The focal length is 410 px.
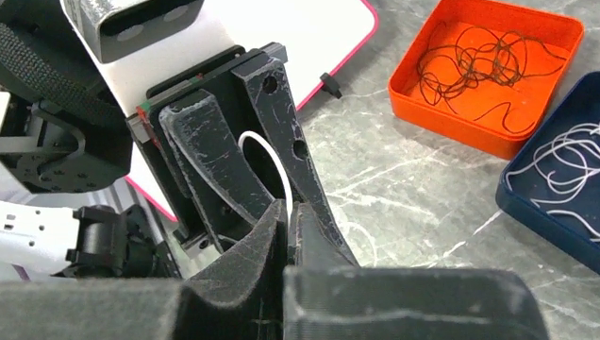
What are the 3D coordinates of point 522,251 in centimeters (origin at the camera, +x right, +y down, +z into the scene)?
(24.7, 9.1, 44.9)

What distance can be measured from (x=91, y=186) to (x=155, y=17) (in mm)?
184

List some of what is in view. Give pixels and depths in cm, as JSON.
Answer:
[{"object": "navy tray", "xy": [573, 246], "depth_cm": 41.0}]

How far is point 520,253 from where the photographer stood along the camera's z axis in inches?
17.67

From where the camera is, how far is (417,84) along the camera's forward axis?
57.5 cm

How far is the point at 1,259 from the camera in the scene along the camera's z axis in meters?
0.417

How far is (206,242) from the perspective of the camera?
0.734 ft

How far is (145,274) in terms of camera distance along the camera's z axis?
0.554 meters

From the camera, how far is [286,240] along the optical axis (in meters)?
0.110

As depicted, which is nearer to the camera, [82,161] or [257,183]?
[257,183]

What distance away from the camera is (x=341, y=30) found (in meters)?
0.583

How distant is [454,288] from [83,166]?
0.274 meters

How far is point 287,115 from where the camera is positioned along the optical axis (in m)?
0.184

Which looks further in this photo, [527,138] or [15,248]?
[527,138]

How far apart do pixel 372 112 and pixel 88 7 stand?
0.493m

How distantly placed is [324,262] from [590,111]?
529 mm

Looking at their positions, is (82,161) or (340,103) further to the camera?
(340,103)

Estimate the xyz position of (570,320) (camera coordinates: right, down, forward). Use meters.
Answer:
(0.275, 0.153, 0.409)
